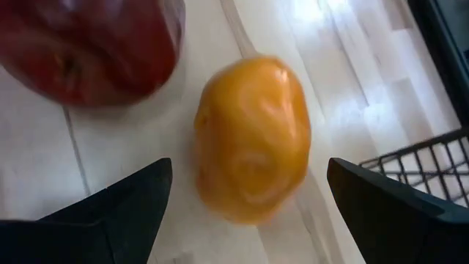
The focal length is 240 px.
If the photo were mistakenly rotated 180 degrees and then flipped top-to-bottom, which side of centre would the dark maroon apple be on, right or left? right
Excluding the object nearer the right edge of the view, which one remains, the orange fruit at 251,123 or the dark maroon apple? the dark maroon apple
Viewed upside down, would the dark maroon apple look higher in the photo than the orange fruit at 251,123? no
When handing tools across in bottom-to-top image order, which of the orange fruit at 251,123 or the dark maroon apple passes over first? the orange fruit
